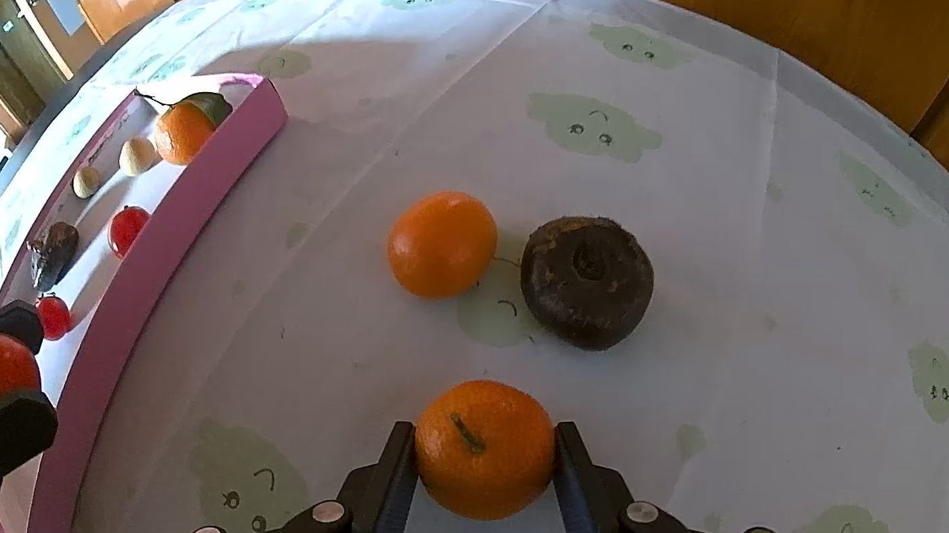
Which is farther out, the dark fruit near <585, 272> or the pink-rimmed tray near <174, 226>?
the pink-rimmed tray
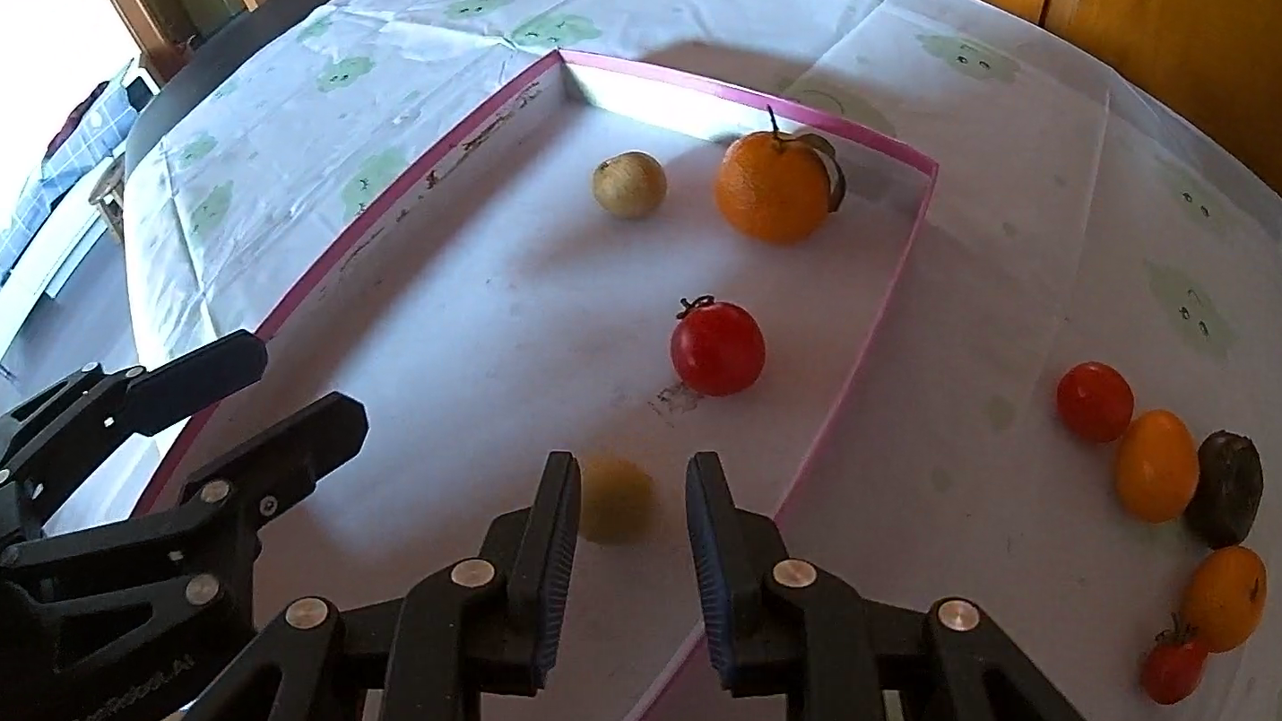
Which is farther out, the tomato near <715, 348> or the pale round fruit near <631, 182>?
the pale round fruit
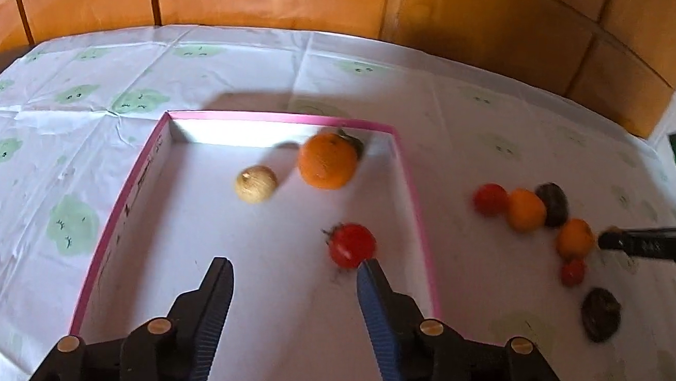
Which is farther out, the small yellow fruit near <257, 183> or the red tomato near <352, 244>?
the small yellow fruit
